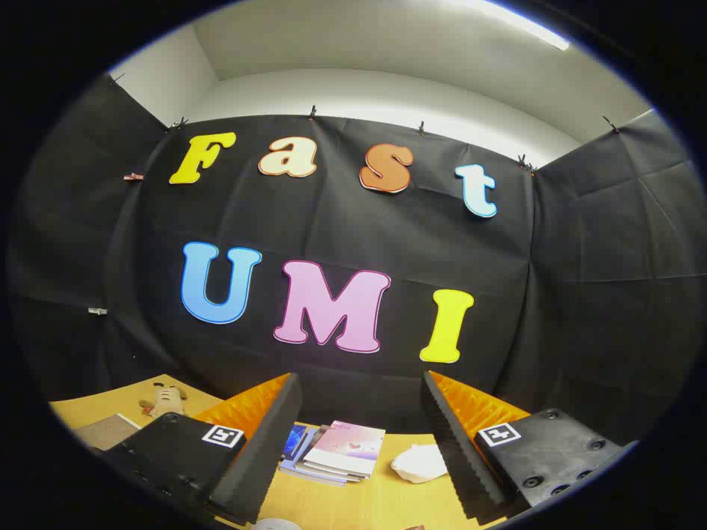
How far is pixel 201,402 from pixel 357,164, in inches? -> Just about 45.5 inches.
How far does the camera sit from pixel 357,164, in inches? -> Depth: 34.3 inches.
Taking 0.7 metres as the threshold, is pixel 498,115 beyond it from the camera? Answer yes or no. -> Yes.
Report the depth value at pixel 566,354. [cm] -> Pixel 566,354 sits about 57.9 centimetres away.
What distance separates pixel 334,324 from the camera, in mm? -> Roughly 764 millimetres.
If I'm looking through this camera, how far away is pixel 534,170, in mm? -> Maybe 882 millimetres.
